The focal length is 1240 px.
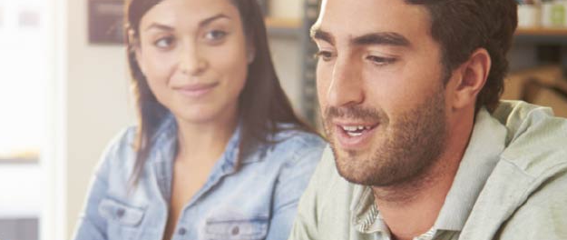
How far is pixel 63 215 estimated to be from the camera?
390cm

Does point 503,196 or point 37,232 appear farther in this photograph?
point 37,232

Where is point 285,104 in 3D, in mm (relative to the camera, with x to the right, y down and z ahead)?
(3, -27, 2113)

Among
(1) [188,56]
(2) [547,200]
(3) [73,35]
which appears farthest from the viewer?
(3) [73,35]

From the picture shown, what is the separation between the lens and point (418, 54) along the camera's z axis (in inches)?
57.6

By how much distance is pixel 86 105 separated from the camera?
3.91 meters

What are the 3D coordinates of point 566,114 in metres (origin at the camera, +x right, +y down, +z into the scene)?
(0.90, -0.02, 3.93)

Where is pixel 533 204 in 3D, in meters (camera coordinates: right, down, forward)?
(0.27, 0.09, 1.32)

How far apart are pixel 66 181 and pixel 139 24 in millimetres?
1879

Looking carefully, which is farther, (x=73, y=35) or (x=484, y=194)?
(x=73, y=35)

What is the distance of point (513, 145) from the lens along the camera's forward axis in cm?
142

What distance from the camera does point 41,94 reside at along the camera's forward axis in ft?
13.3

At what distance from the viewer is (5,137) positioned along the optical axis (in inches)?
197

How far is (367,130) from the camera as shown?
148cm

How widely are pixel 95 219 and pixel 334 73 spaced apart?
0.76 meters

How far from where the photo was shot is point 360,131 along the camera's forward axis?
1490 millimetres

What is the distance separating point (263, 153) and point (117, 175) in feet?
0.92

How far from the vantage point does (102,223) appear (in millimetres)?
2102

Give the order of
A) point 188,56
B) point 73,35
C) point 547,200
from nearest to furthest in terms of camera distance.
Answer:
point 547,200
point 188,56
point 73,35

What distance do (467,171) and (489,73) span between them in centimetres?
14

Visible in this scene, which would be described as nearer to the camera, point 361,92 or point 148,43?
point 361,92

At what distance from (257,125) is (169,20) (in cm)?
23

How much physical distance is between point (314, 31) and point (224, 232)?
1.82 ft
